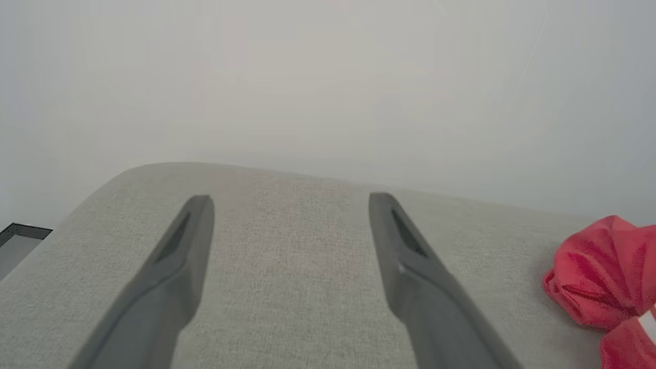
Q1. What is the depth value of pixel [283, 301]?
A1. That's 302mm.

Q2. Estimate the distance between the camera and pixel [638, 131].
A2. About 636mm from the camera.

Q3. Along the viewing direction, how far away is pixel [106, 26]?
A3. Around 564mm.

Q4. What's the distance between pixel [481, 167] and pixel [6, 14]?
A4. Close to 818mm.

